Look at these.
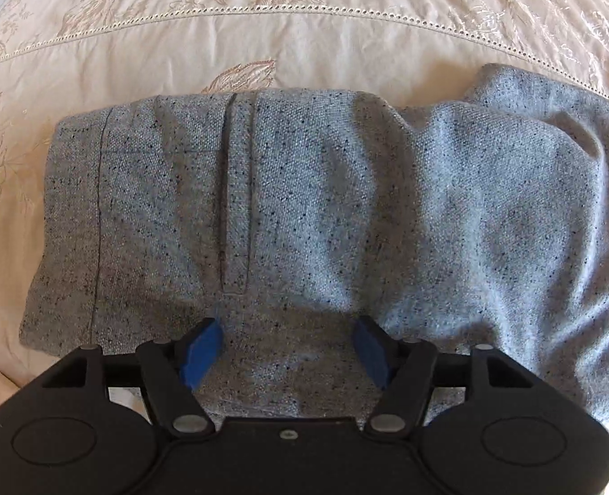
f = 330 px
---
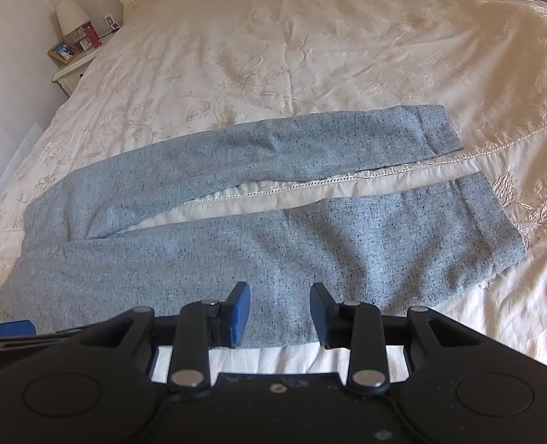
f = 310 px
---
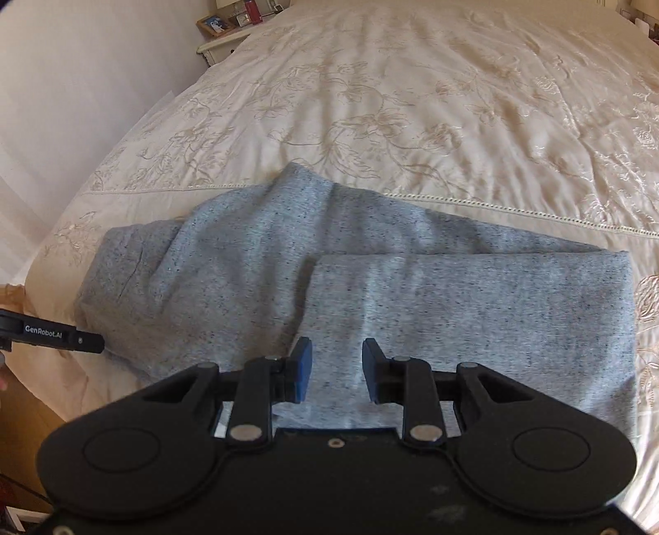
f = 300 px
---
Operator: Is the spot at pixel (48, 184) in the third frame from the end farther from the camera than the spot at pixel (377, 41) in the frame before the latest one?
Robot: No
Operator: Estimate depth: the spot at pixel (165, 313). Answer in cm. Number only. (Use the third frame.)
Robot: 25.1
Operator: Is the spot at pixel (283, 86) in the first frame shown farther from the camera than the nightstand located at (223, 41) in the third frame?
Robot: No
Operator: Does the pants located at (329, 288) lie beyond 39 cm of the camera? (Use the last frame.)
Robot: No
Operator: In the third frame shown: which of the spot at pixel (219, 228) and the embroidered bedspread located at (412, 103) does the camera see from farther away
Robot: embroidered bedspread located at (412, 103)
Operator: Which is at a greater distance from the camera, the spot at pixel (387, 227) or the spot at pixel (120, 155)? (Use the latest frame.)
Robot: spot at pixel (120, 155)
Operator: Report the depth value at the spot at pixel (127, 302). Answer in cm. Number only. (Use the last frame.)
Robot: 27.1
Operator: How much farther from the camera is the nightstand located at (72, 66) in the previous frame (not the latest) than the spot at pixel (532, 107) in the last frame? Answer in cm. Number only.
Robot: 113.7
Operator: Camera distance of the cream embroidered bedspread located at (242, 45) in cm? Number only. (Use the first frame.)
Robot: 17.3
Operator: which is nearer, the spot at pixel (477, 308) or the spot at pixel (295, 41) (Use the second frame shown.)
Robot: spot at pixel (477, 308)
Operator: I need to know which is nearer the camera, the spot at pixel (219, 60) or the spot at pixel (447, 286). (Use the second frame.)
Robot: spot at pixel (447, 286)
